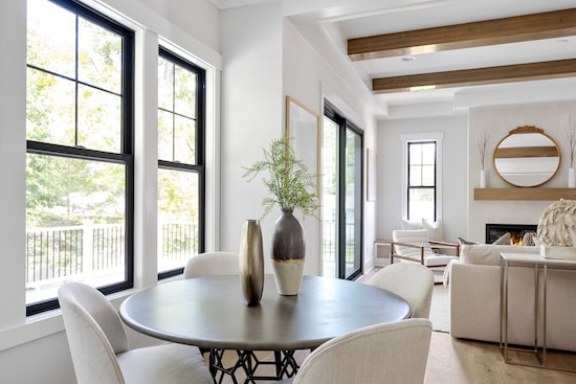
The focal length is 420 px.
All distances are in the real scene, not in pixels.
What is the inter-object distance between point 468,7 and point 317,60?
1.43 m

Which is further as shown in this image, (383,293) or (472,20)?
(472,20)

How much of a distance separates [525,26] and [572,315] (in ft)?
8.56

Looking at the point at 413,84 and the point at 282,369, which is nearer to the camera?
the point at 282,369

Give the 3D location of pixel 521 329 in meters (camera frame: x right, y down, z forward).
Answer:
(1.87, 1.10, 3.34)

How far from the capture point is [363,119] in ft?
21.1

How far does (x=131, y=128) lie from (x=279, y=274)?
144 cm

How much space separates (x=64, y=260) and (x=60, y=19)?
1.28 m

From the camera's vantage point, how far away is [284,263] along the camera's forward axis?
1843mm

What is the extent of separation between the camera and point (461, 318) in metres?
3.51

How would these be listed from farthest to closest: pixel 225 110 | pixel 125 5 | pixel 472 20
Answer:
1. pixel 472 20
2. pixel 225 110
3. pixel 125 5

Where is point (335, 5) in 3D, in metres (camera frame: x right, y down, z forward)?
(0.37, -1.43, 3.25)

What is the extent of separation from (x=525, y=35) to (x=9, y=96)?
4.23 meters

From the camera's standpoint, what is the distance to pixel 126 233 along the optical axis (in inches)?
103

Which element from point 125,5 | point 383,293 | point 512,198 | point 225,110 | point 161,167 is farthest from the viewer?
point 512,198

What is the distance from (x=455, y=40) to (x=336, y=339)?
401 centimetres

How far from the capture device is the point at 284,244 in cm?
182

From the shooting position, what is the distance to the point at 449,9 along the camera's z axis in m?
3.93

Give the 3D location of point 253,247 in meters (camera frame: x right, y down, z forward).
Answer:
(-0.14, 0.23, 1.72)

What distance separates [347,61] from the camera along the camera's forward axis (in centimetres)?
486

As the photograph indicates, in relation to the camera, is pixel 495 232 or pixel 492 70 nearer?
pixel 492 70

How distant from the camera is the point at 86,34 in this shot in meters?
2.36

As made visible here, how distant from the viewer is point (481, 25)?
162 inches
